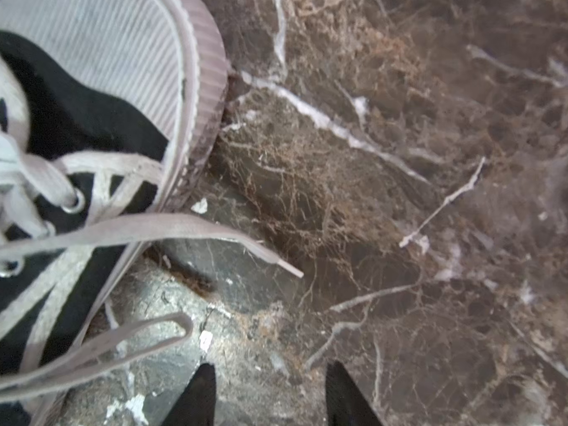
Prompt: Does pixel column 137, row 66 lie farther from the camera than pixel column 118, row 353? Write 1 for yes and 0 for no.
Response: 0

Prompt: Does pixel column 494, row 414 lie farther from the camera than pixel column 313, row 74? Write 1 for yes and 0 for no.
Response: 1

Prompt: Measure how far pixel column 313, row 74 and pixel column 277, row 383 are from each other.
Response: 15.2 centimetres.

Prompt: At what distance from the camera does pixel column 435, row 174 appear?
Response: 14.2 centimetres.

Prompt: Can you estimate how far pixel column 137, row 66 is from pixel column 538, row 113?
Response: 17.5 centimetres.

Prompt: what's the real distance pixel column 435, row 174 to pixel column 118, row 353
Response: 18.8 centimetres.

